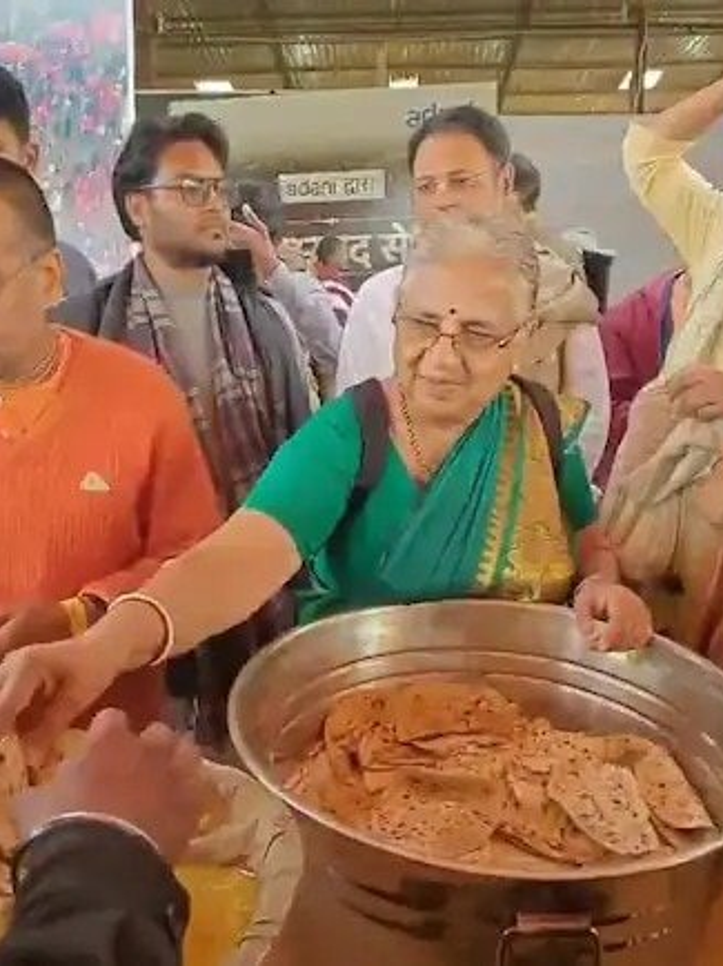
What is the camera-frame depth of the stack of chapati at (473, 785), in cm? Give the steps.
Edge pixels: (325, 713), (708, 836)
Physical span parallel to the image plane ≈ 36.2 cm
Span in the image = √((708 - 325)² + (836 - 713)²) = 402 px
Focal length ≈ 1200 px
Depth = focal length · physical span / span in the image = 1200 · 36.2 / 402 = 108.1 cm
